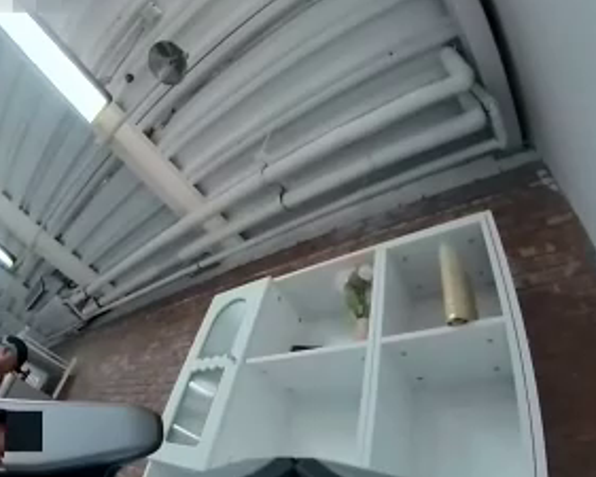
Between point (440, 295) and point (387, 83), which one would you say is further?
point (387, 83)

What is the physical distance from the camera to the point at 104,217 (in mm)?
2783

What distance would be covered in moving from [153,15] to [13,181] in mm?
2569

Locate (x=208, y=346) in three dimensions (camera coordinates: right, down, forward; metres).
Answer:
(-0.319, 0.379, 1.068)

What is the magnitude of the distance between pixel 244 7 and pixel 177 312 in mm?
2043

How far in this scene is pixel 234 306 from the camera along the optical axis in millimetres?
1161

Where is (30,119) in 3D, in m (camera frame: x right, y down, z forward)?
(-2.175, -1.057, 2.179)

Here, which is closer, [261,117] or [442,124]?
[442,124]

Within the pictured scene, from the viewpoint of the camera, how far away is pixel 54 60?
4.395ft

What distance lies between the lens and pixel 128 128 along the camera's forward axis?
6.444ft

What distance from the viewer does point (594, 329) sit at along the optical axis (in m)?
0.64

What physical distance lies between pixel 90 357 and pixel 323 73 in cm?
344.7

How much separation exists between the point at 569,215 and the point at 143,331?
9.486 feet

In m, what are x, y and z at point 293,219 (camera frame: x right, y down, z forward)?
(-0.024, -0.108, 1.809)

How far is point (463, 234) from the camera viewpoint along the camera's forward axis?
2.581 ft

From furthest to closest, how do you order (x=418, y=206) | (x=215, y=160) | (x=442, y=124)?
(x=215, y=160)
(x=418, y=206)
(x=442, y=124)

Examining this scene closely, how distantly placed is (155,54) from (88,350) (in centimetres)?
336.9

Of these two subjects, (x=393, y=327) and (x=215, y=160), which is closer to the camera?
(x=393, y=327)

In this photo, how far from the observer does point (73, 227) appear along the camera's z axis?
3026 millimetres

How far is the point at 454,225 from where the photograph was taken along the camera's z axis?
79.3 cm

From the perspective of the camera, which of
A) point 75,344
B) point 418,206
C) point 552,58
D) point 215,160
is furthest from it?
point 75,344

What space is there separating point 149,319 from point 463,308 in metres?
2.67

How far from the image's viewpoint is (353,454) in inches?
28.27
